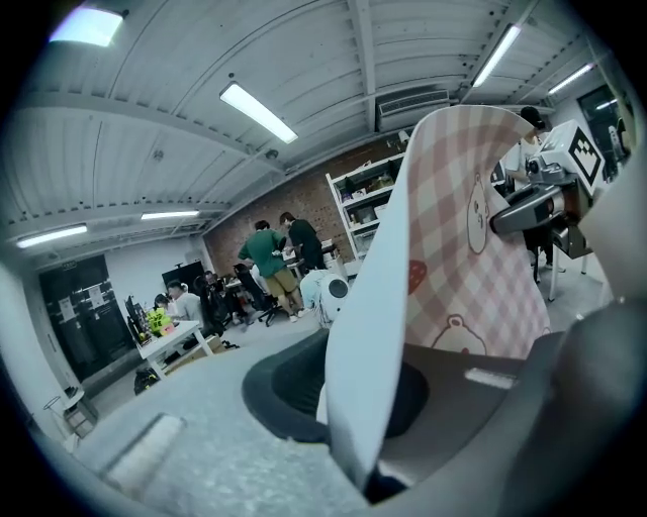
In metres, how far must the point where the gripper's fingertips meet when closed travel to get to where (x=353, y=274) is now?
3.18

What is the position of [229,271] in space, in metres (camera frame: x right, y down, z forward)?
(-2.950, 0.518, 4.197)

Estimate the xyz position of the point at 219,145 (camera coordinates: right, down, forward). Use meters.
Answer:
(-1.416, -1.443, 1.524)

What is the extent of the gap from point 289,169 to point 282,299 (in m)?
2.67

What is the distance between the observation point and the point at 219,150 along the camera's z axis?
1797 mm

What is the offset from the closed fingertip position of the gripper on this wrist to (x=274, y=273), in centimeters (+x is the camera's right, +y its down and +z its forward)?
(-75.0, 21.7, 198.9)

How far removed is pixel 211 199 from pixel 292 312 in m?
3.38

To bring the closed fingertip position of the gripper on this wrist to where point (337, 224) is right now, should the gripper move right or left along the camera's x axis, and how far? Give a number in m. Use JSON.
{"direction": "right", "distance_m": 0.211}

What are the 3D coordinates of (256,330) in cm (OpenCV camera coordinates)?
(-117.3, 128.1, 226.0)

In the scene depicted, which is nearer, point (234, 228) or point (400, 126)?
point (400, 126)

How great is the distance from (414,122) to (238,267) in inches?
164.02

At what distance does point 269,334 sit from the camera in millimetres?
2037

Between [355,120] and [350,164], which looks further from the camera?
[350,164]

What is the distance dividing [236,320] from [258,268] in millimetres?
1246

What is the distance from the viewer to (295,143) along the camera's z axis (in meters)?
2.47

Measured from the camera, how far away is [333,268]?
9.041 ft

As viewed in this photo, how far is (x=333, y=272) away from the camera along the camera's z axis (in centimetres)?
277.0

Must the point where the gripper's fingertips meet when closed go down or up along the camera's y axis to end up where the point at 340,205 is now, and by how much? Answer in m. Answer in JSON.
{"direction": "up", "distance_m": 0.838}

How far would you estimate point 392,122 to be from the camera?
2070 mm

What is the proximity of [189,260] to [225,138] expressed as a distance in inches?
151.16

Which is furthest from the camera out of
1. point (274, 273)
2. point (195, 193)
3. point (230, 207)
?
point (230, 207)

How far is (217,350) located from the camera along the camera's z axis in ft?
4.02

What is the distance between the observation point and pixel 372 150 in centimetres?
262.7

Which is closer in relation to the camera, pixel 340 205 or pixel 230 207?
pixel 340 205

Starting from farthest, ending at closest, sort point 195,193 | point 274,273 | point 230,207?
point 230,207 → point 195,193 → point 274,273

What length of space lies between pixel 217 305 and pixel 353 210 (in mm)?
2784

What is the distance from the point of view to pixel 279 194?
331.5 cm
